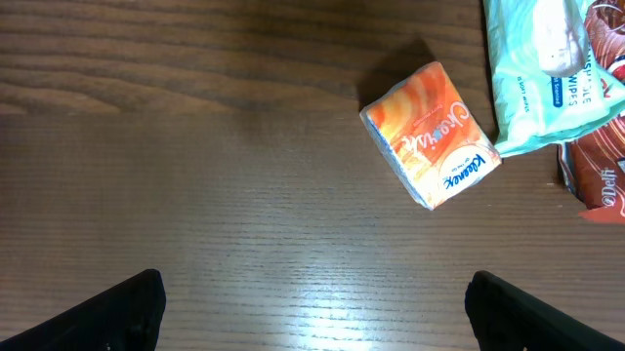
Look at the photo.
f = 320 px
Input: can u tell if the teal wipes pack @ (552, 108) is left or right of gripper
Output: That's right.
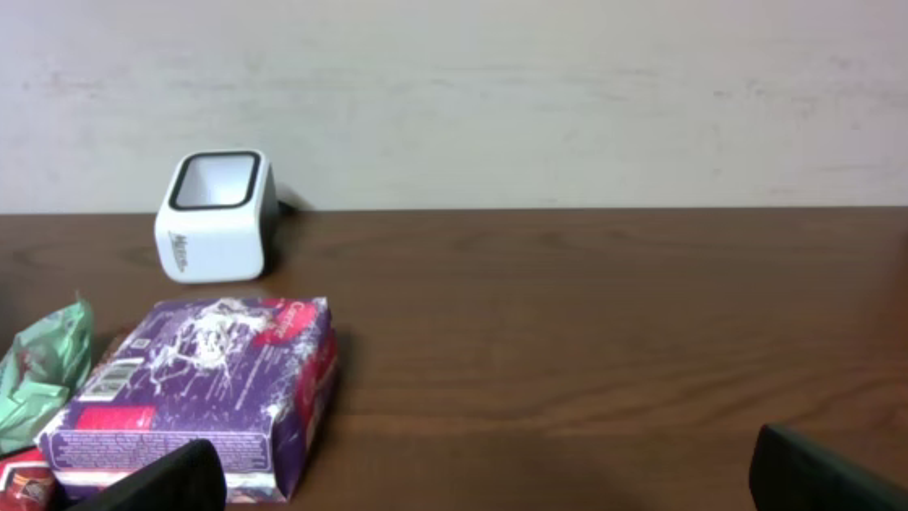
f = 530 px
Input: can u tell if the purple box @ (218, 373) is left or right of gripper
Output: That's left.
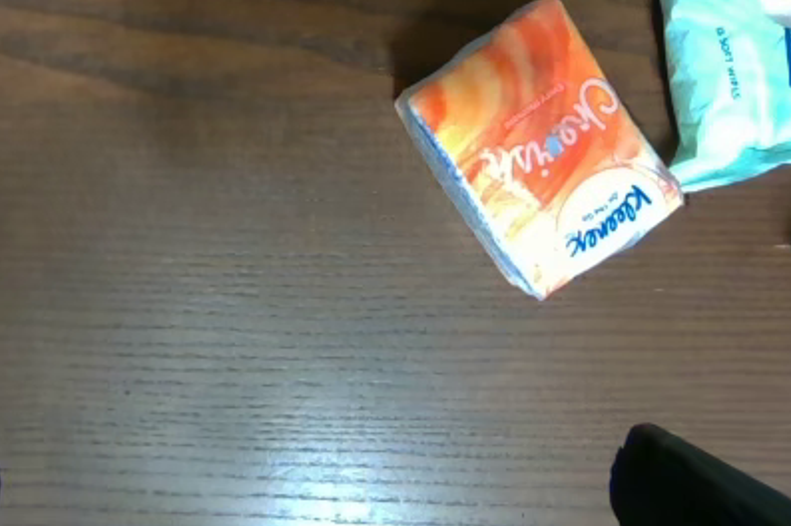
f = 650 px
Input: can u tell if the teal wipes pack @ (788, 92) is left or right of gripper
Output: That's right.
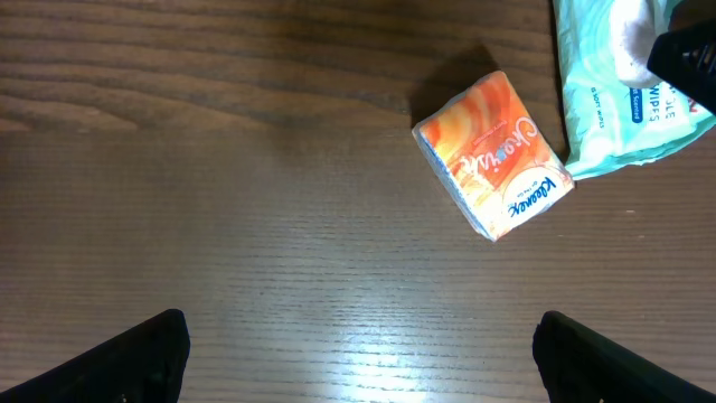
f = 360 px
Input: can u tell if the orange Kleenex pack @ (506, 178) is left or right of gripper
Output: That's right.
